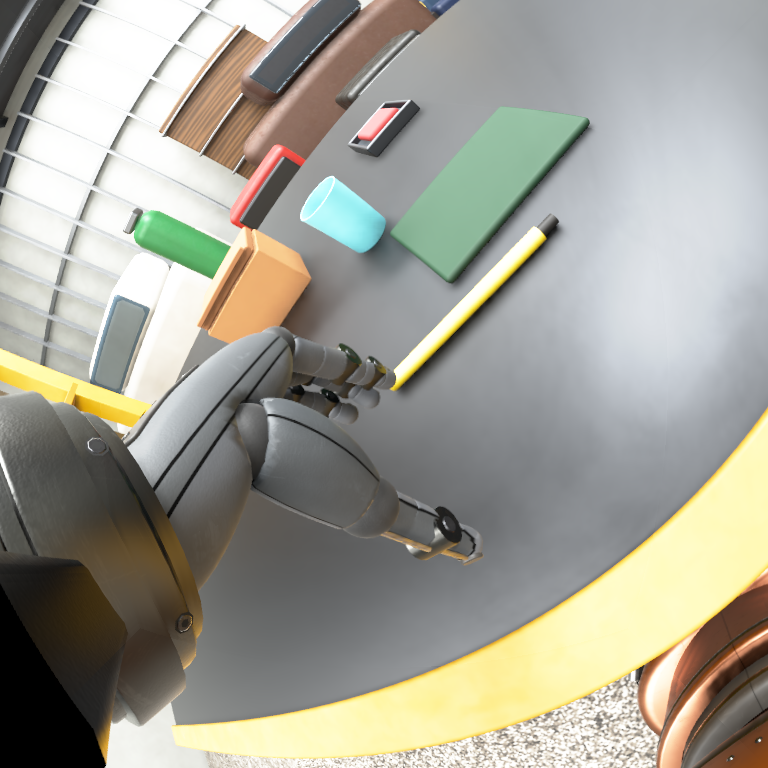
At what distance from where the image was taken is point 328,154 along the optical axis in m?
0.748

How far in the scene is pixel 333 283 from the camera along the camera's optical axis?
476mm

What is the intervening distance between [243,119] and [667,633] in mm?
3980

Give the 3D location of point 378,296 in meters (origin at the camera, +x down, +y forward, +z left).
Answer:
(-0.096, 0.387, 0.006)

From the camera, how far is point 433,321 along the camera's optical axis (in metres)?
0.314

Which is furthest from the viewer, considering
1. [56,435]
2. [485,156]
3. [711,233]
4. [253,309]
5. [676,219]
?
[253,309]

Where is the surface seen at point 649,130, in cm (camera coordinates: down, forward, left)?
(-21.3, 19.1, -22.3)

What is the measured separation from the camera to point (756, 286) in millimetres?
124

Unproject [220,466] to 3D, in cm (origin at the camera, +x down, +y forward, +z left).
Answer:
(1.6, 6.4, 3.2)

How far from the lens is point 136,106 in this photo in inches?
93.31

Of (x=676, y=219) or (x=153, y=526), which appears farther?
(x=676, y=219)

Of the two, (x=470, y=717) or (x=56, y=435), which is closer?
(x=56, y=435)

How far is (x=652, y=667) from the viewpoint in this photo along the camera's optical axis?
412 mm

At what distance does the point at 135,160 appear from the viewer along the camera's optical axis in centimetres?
276.1

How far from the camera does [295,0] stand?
2194mm

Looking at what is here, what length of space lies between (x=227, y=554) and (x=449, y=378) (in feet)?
1.436

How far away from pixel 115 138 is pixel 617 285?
4.526 m

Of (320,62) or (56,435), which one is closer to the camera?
(56,435)

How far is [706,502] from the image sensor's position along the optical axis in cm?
12.0

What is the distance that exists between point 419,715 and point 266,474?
0.803 feet

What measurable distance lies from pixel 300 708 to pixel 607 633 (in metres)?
0.329

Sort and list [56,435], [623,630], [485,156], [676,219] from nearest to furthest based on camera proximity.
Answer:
[56,435], [623,630], [676,219], [485,156]

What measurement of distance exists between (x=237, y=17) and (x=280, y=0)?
49.3cm
